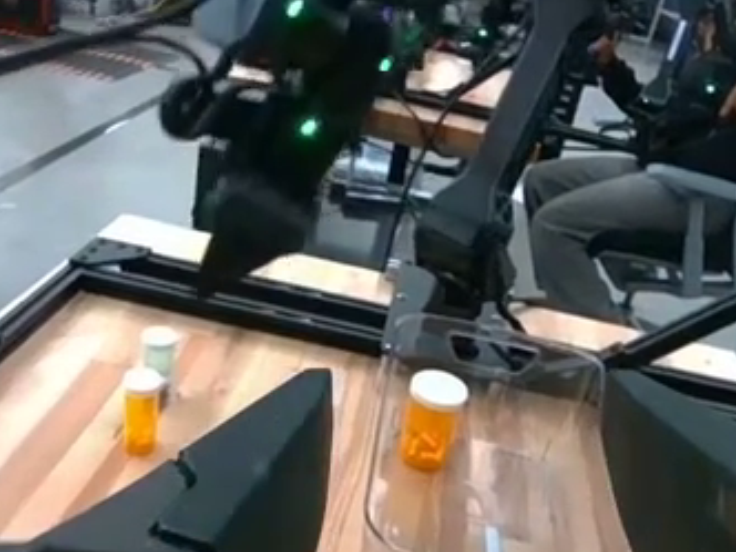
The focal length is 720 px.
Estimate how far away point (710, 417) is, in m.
0.088
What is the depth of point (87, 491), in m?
0.491
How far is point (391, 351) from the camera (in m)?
0.668
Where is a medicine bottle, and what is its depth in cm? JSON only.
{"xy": [437, 400], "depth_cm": 55.3}
